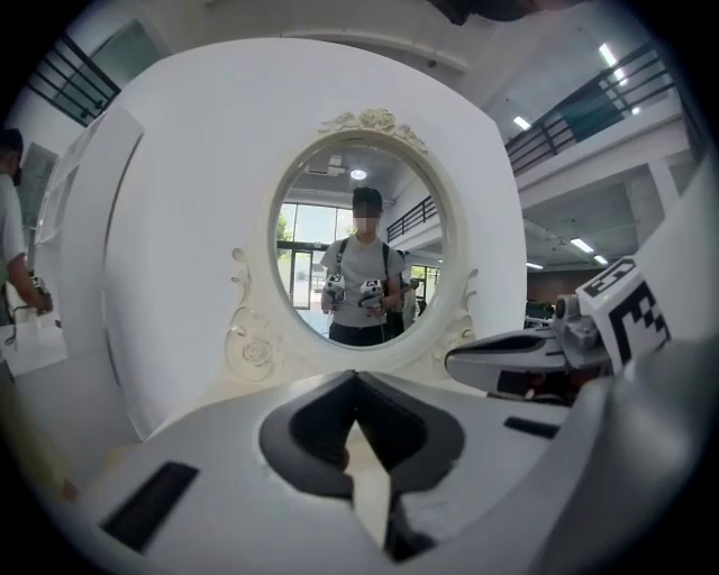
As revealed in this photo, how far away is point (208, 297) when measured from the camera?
1.000ft

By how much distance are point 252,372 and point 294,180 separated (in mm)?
470

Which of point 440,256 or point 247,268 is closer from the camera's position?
point 247,268

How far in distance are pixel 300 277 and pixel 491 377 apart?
381 mm

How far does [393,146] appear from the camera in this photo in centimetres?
38.7

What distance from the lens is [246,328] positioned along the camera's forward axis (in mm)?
330

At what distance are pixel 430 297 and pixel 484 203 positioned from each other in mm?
375

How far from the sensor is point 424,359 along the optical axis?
40.4 cm

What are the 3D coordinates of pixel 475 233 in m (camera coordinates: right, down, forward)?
(0.349, -0.161, 0.428)

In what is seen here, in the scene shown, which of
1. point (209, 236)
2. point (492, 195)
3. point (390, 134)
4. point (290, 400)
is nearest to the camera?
point (290, 400)

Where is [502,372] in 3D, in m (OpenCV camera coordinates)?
(0.113, 0.066, 0.100)

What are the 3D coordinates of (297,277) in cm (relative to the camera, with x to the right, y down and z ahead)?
(-14.1, -2.2, 38.1)

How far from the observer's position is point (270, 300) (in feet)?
1.075

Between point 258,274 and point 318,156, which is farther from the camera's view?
point 318,156

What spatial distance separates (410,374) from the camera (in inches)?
15.67

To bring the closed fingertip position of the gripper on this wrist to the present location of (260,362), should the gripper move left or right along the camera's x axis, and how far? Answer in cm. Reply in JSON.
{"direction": "left", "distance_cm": 22.3}

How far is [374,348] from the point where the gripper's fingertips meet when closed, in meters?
0.309

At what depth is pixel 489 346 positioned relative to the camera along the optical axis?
0.143m

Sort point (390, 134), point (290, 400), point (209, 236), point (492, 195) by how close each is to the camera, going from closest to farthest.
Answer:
point (290, 400) → point (209, 236) → point (390, 134) → point (492, 195)

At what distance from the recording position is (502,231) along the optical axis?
1.552 feet

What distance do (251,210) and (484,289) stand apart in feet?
2.133

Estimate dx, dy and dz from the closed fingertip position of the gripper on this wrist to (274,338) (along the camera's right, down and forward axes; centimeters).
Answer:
(-18.9, 5.9, 23.1)

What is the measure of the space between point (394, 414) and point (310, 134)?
52.9 cm

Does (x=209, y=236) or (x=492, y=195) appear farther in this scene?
(x=492, y=195)

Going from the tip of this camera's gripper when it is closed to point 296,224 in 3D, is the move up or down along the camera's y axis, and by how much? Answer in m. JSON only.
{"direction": "up", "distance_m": 0.206}

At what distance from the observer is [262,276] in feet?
1.060

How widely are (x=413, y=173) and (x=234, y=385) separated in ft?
2.386
